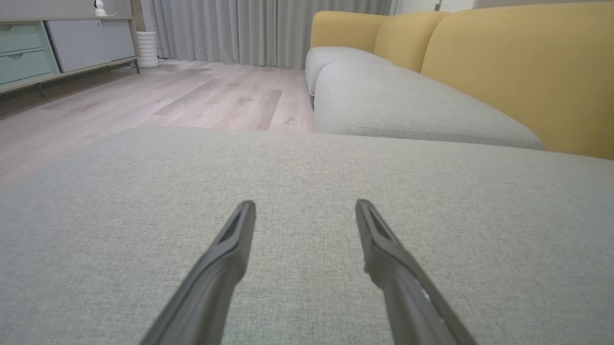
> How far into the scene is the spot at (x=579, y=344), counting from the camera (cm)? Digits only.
14.3
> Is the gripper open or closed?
The gripper is open.
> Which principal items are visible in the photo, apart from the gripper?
Sofa, cabinet, curtains, floor, white ornament, white ribbed container
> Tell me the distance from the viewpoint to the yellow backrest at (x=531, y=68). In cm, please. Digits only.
76.6
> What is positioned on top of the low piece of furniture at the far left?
A small white ornament
